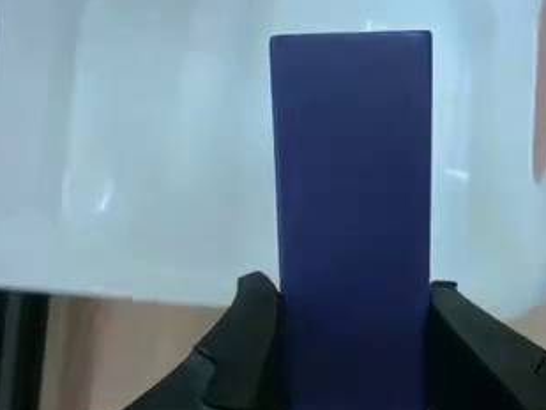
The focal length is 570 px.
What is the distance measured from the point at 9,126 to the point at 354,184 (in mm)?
176

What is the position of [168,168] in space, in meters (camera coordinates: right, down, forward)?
(-0.043, -0.015, 0.243)

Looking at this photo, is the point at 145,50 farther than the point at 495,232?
Yes

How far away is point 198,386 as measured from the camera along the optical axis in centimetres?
6.6

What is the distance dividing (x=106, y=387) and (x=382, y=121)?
0.20 m

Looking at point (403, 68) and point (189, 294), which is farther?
point (189, 294)

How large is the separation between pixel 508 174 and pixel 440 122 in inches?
1.53

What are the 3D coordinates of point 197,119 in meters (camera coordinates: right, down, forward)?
(-0.031, -0.036, 0.242)

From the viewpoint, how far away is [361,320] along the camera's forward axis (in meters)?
0.09

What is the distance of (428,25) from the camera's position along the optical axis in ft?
0.74

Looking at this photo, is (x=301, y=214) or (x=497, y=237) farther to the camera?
(x=497, y=237)

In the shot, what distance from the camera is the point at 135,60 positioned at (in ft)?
0.82

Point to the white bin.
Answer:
[91,147]

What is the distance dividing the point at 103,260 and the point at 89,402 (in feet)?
0.20

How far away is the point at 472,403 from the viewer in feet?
0.24

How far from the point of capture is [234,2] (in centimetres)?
24.2

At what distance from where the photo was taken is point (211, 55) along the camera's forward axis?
24.3 cm

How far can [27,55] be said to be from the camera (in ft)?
0.74
